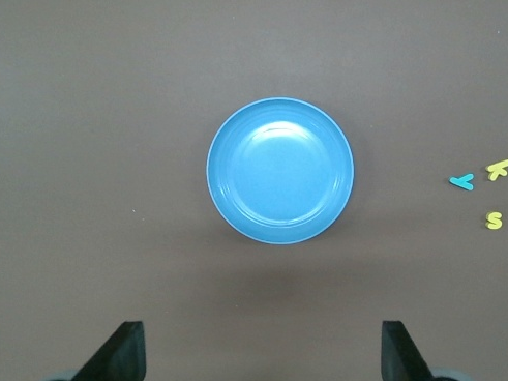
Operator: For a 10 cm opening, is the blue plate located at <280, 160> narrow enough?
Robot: no
